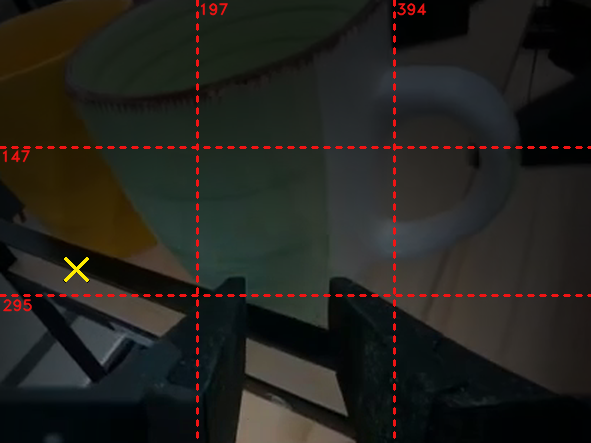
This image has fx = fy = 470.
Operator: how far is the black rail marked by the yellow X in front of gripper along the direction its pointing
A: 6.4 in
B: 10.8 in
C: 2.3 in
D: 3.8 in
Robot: C: 2.3 in
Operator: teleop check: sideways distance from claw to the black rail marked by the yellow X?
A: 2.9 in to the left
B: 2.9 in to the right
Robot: A: 2.9 in to the left
